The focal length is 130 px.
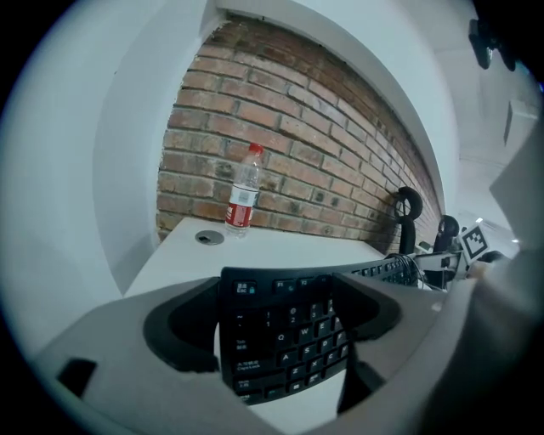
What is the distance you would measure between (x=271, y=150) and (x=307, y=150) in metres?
0.114

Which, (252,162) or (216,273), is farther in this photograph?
(252,162)

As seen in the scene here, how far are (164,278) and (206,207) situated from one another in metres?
0.231

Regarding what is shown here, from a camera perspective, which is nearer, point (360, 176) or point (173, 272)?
point (173, 272)

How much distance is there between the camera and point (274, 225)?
0.421 meters

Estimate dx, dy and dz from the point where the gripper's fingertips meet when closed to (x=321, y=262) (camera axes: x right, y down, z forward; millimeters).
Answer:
(113, 69, 205)

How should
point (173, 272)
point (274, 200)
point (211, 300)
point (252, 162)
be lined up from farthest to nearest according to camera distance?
point (274, 200) → point (252, 162) → point (173, 272) → point (211, 300)

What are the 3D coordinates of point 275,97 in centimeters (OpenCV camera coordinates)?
(0.1, -33.5, 28.8)

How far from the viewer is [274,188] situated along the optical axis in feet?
1.242

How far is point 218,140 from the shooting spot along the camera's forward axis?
29.1 centimetres

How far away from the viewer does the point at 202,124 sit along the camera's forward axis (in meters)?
0.265

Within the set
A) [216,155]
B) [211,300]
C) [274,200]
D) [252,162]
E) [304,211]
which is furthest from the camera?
[304,211]

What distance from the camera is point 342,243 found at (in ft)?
1.613

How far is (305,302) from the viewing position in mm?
97

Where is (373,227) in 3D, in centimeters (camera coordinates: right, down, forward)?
(53.5, 6.5, 60.3)

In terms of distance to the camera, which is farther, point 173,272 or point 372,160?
point 372,160

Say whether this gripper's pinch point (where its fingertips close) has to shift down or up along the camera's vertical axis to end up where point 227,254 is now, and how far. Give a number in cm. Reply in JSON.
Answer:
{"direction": "down", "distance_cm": 2.5}

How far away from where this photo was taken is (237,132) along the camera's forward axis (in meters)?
0.299

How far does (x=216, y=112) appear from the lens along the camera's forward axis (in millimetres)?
263

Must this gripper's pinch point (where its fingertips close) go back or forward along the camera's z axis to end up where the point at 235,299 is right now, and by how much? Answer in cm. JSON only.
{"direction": "back", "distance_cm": 2.5}

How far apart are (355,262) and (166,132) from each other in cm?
66.2

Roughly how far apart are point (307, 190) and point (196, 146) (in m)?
0.350

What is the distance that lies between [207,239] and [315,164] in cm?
37.8

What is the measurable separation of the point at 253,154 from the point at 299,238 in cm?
29.6

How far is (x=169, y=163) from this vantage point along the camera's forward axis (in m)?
0.271

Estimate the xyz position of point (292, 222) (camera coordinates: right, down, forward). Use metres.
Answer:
(0.059, 0.023, 0.436)

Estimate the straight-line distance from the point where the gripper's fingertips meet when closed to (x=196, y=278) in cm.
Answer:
14.5
